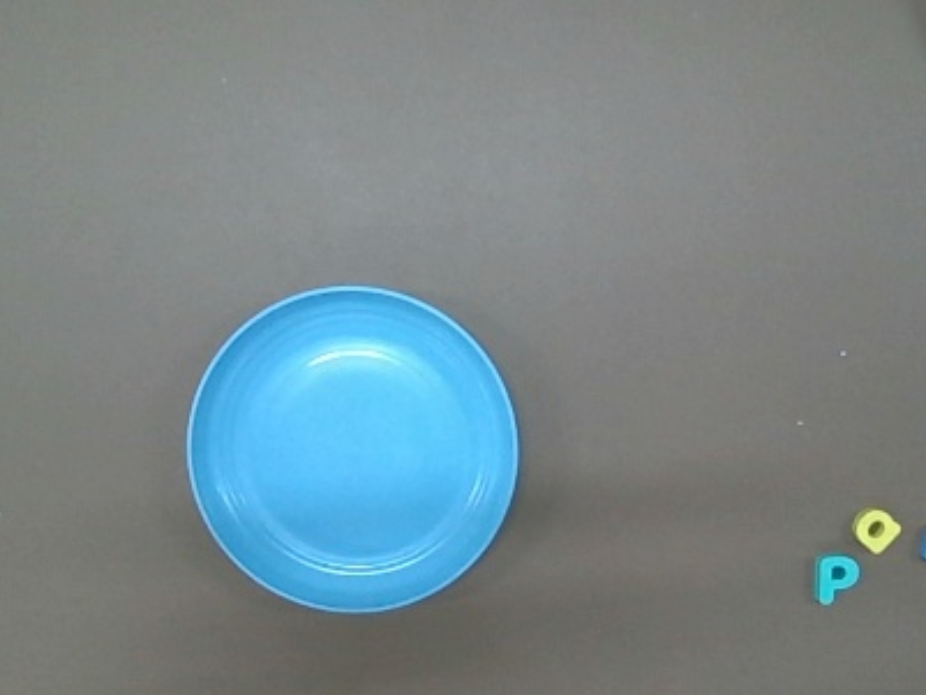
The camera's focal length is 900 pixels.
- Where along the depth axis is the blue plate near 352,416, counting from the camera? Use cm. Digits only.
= 55.1
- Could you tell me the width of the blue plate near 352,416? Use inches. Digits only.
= 7.7
